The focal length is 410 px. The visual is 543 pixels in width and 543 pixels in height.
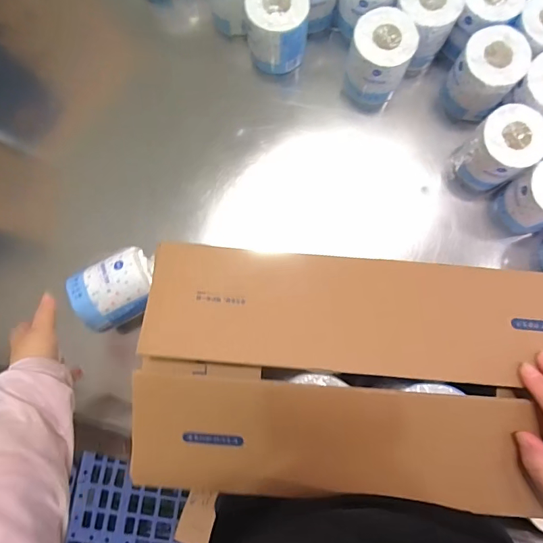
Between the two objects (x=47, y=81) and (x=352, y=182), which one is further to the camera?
(x=47, y=81)

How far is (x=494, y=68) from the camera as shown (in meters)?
0.606

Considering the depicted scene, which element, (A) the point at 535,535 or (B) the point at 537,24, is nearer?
(A) the point at 535,535

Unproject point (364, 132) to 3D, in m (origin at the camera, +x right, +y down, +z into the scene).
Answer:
(0.169, -0.252, 0.734)

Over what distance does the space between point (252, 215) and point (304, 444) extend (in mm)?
498

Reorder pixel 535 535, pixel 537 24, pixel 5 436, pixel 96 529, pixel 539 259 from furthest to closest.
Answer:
pixel 96 529
pixel 539 259
pixel 537 24
pixel 535 535
pixel 5 436

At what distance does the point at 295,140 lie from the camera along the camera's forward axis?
74.9 centimetres

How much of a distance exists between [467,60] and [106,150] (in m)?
0.657

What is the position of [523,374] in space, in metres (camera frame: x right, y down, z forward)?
(0.200, 0.082, 0.315)

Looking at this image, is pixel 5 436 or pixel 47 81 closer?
pixel 5 436

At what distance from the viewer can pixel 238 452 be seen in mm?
327

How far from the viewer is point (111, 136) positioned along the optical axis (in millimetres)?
831

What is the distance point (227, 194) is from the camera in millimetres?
754

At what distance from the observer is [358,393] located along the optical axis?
1.058 ft

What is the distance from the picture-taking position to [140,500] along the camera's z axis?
1259mm

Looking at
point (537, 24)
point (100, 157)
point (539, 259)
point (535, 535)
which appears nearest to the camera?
point (535, 535)

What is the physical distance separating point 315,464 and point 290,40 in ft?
2.004

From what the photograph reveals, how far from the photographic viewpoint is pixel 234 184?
754 millimetres

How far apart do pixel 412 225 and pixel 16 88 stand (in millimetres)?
866

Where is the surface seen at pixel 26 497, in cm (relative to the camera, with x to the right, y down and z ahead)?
(-19.8, 18.2, 33.2)

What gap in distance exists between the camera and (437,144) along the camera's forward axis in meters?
0.710

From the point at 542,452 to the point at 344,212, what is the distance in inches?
20.55

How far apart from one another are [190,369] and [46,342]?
0.705ft
